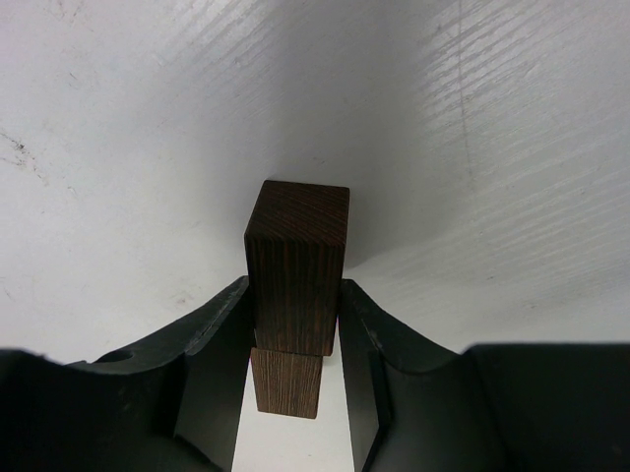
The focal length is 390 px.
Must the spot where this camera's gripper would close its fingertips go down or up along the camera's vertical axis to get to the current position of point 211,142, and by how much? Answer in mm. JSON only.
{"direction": "up", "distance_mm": 49}

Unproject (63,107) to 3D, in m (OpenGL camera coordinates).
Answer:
(-0.079, 0.043, -0.122)

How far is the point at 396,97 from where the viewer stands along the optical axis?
107 millimetres

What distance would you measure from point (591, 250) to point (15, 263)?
245 mm

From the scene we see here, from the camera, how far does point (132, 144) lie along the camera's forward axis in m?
0.128

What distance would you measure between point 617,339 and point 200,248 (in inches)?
7.20

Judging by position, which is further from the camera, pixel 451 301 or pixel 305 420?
pixel 305 420

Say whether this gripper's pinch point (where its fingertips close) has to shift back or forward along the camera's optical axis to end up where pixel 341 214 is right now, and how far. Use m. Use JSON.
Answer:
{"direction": "back", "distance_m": 0.031}

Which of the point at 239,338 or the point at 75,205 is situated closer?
the point at 239,338

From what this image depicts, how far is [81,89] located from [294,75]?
0.221 ft

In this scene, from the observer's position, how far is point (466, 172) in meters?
0.120

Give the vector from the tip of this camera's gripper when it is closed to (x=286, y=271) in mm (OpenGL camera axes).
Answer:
(-2, 8, 30)

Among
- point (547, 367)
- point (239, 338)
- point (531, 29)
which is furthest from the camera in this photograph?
point (239, 338)

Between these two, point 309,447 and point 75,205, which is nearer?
point 75,205

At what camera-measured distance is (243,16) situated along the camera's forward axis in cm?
9.8

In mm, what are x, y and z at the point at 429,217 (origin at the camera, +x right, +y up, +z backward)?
(41, 8, -133)

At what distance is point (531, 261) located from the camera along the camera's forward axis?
0.141m

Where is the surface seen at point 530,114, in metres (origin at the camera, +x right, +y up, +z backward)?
(0.061, 0.035, -0.105)

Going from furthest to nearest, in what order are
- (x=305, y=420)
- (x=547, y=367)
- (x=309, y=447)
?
(x=309, y=447) → (x=305, y=420) → (x=547, y=367)

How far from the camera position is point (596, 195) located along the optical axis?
119 millimetres

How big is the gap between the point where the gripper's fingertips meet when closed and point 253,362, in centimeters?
3.9

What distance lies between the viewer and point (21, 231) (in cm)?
16.5

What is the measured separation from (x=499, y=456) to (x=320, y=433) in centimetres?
26.8

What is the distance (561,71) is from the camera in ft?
0.319

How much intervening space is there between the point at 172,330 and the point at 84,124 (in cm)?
8.1

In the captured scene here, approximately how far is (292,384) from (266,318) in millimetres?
46

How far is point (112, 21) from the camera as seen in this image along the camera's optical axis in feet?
0.337
